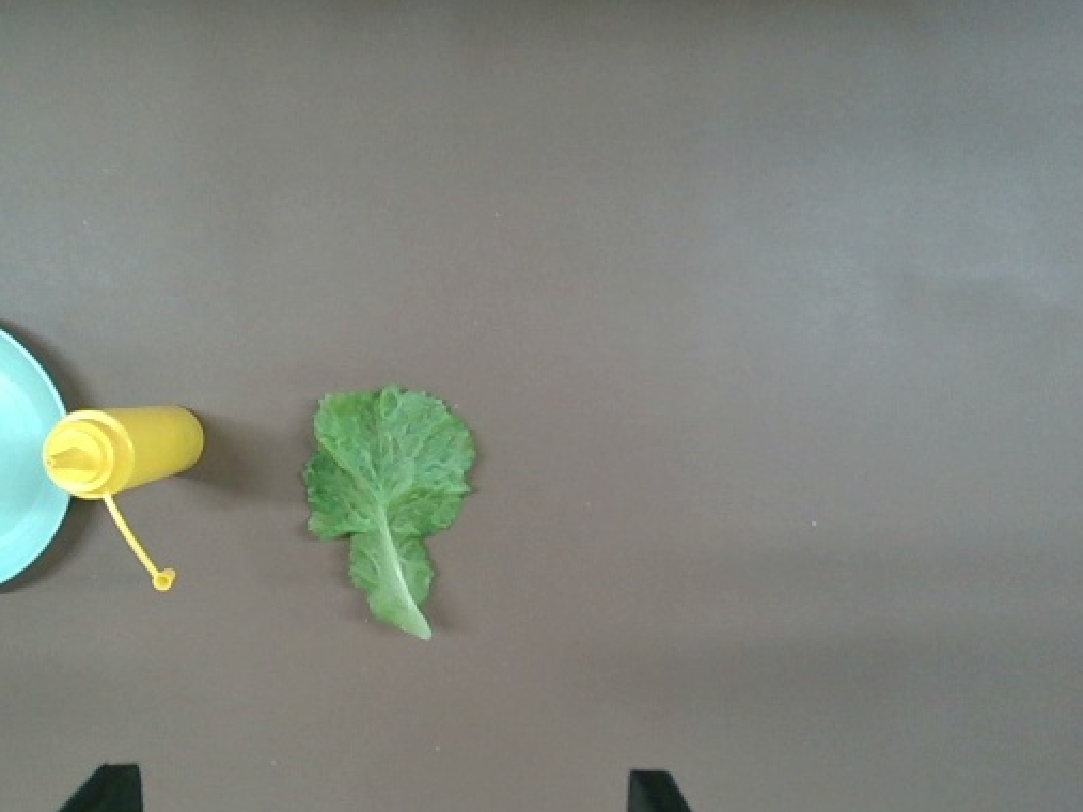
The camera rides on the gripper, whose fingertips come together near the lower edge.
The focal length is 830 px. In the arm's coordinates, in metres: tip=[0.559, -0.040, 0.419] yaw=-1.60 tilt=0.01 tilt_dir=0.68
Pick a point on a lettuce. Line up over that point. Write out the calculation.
Lettuce: at (385, 479)
Spot straight below the gripper: (430, 511)
Gap right in the picture ≈ -0.030 m
Gap up in the picture ≈ 0.023 m
Picture right, in the arm's axes = (cos(yaw), sin(yaw)) = (cos(-1.60), sin(-1.60)) = (-0.029, -1.000)
Picture up, in the arm's axes = (-sin(yaw), cos(yaw)) = (1.000, -0.029)
Move = gap right × picture right + gap up × picture up = -0.030 × (-0.029, -1.000) + 0.023 × (1.000, -0.029) = (0.024, 0.029) m
Goal = tip + move = (0.559, -0.040) + (0.024, 0.029) = (0.583, -0.011) m
Distance to move = √(0.024² + 0.029²) = 0.038 m
Lined up before moving (within 0.02 m)? 0.038 ≥ 0.02, so no
